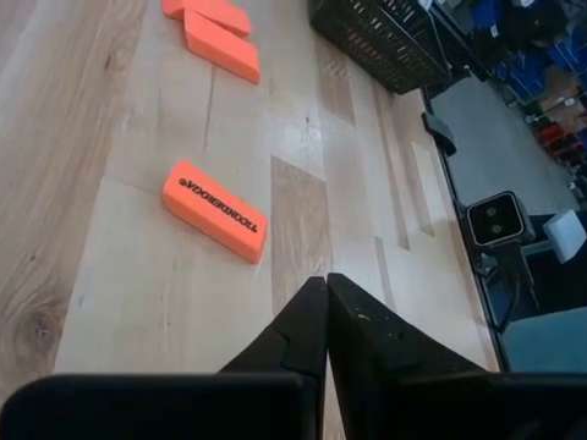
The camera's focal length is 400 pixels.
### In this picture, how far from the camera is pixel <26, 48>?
16 centimetres

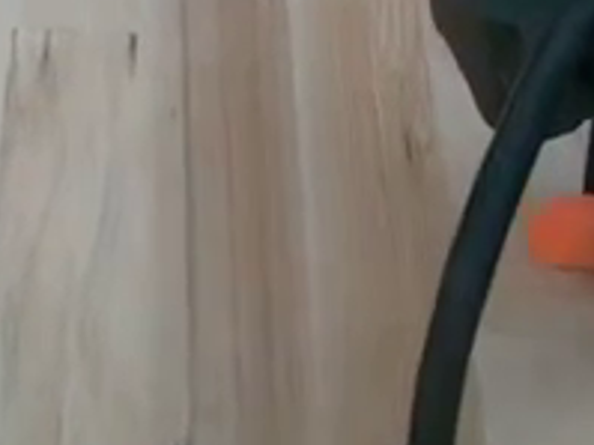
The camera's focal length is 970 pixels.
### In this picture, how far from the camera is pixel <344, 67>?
32 centimetres

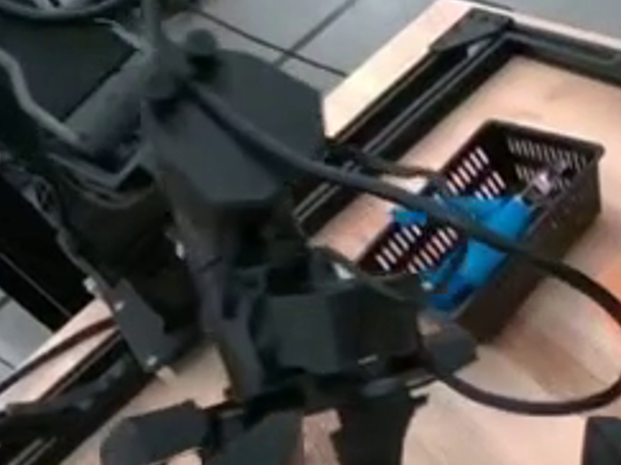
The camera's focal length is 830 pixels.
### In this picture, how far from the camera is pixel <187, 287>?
70 centimetres

